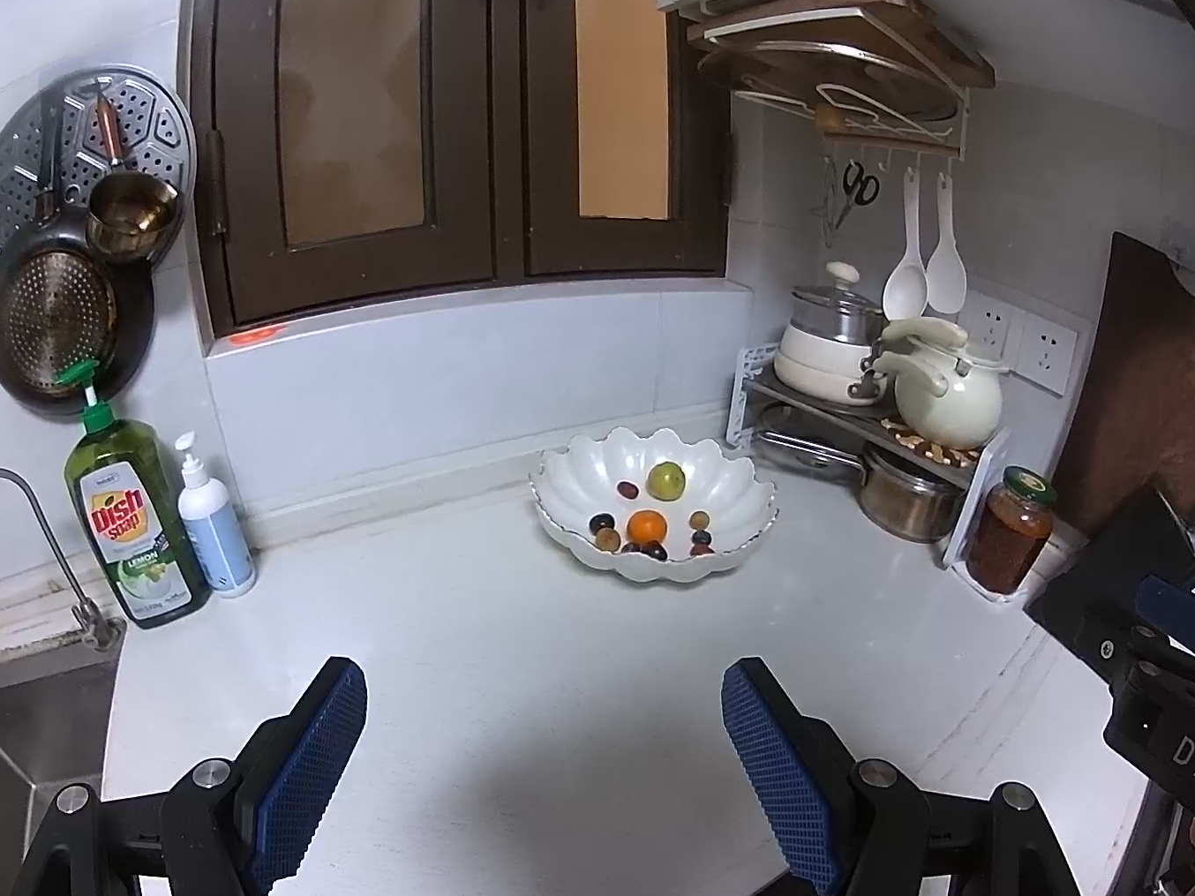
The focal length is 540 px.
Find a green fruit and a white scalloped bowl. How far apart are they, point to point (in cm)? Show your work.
Green fruit: pixel (665, 478), depth ~ 66.0 cm
White scalloped bowl: pixel (745, 494), depth ~ 63.0 cm
Difference across the image ~ 9.7 cm
Depth difference = 66.0 - 63.0 = 3.0 cm
Distance = sqrt(difference across the image**2 + depth difference**2) = sqrt(9.7**2 + 3.0**2) = 10.2 cm
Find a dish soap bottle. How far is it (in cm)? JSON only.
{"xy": [131, 525], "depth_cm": 42.8}
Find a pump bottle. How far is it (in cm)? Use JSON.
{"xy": [215, 521], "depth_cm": 48.6}
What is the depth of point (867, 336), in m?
0.610
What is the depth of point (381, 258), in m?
0.585
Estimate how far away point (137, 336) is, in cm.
42.4
